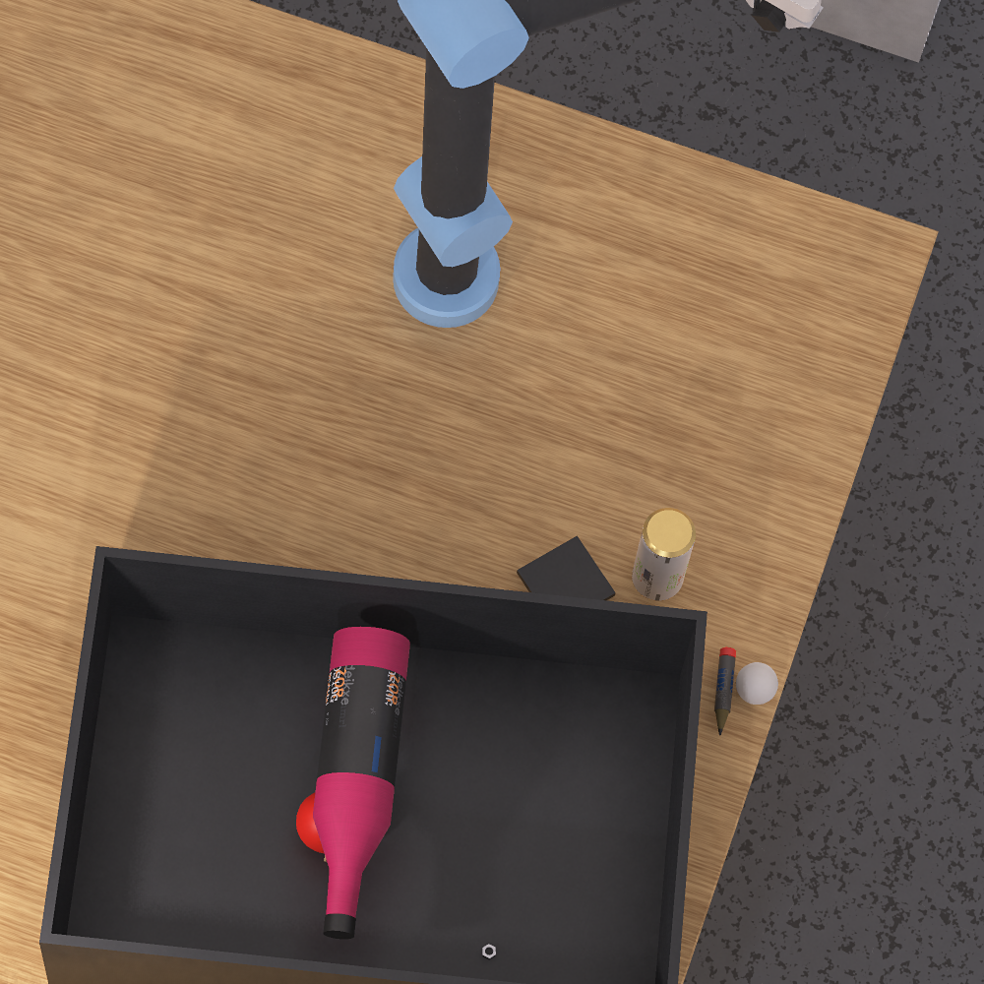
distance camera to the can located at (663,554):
3.82m.
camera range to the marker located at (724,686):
3.89m.
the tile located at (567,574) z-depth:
3.93m.
